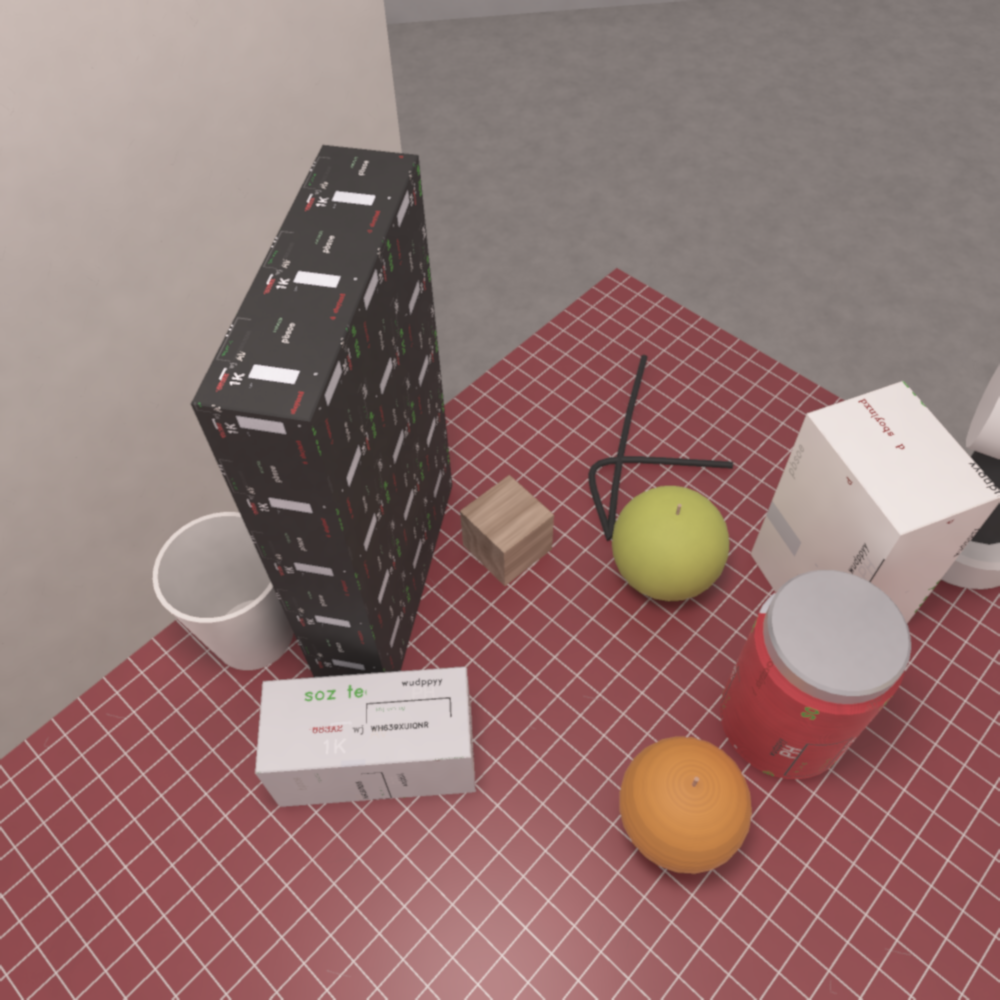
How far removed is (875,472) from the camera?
21.00 inches

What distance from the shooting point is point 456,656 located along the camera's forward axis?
653mm

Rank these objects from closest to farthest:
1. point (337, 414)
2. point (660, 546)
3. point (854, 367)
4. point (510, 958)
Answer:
point (337, 414)
point (510, 958)
point (660, 546)
point (854, 367)

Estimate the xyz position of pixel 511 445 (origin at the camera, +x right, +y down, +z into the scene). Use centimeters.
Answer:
(1.0, -4.5, 76.1)

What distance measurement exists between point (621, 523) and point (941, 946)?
0.321 m

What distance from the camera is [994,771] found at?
60.0 centimetres

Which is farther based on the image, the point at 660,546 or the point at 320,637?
the point at 660,546

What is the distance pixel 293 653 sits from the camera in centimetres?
65.7

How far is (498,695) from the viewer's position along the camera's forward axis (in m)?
0.636

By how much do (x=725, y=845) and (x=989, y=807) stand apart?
0.195m

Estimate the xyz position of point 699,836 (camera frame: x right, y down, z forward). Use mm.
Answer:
(113, 190, 518)

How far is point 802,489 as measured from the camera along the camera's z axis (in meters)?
0.594

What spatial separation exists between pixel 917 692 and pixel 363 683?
378 mm

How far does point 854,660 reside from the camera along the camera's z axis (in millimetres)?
498

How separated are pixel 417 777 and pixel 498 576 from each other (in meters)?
0.171

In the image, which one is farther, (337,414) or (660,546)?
(660,546)

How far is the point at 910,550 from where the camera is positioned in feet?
1.757
